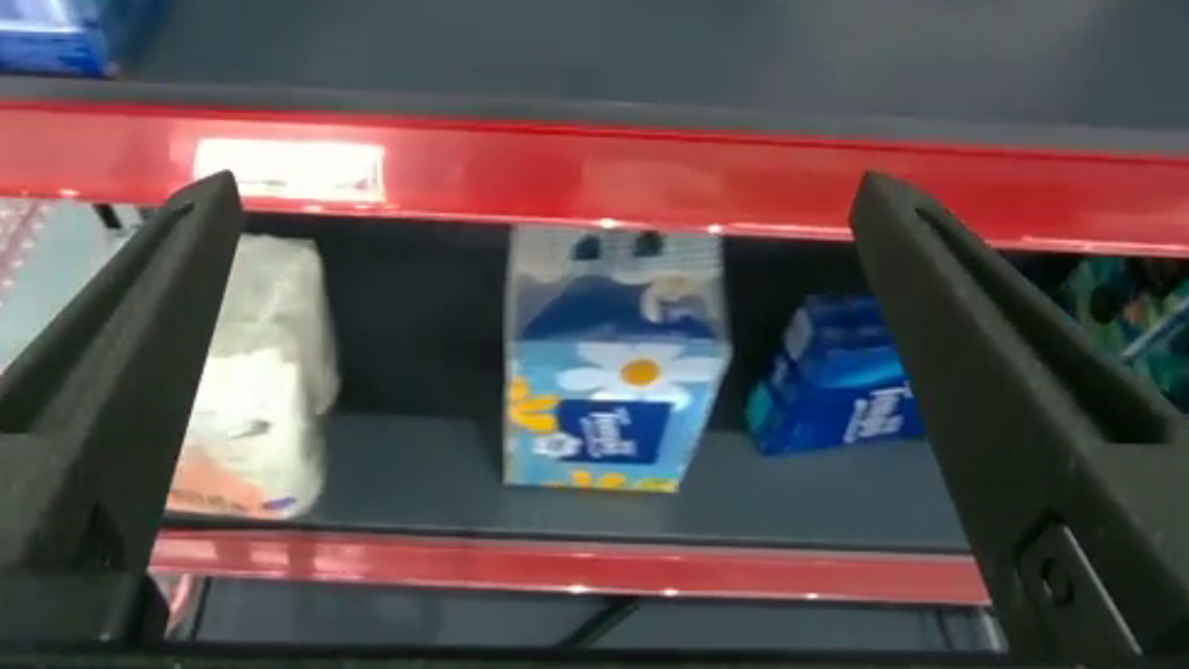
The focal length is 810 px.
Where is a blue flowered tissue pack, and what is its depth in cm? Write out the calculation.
Pixel: (616, 314)
Opposite edges: (509, 358), (727, 362)
Size in pixels = √((727 − 509)² + (362 − 358)²) = 218 px
Actual size ≈ 13.9 cm
Depth = focal length × actual size ÷ size in pixels = 810 × 13.9 ÷ 218 = 51.6 cm
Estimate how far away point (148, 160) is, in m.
0.31
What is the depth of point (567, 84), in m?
0.32
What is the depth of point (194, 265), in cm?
10.8
